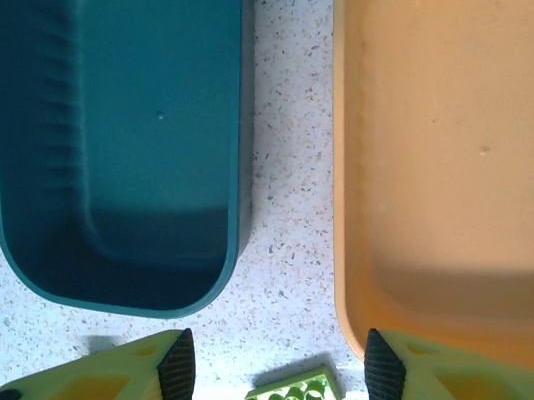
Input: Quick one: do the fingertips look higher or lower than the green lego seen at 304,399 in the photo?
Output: The fingertips are higher in the photo.
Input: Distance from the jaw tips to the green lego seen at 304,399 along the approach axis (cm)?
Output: Looking down the gripper's axis, the fingertips are behind the green lego seen at 304,399 by 11.6 cm.
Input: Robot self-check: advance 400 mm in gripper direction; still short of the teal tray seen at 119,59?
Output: No
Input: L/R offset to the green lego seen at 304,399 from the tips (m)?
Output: To line the gripper up with the green lego seen at 304,399, it needs to move 0.020 m right.
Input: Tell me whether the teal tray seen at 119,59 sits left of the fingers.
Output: Yes
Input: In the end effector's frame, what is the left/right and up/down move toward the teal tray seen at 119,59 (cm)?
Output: In the gripper frame, pointing the fingers straight at the teal tray seen at 119,59 calls for a shift of 11.4 cm left and 4.1 cm up.
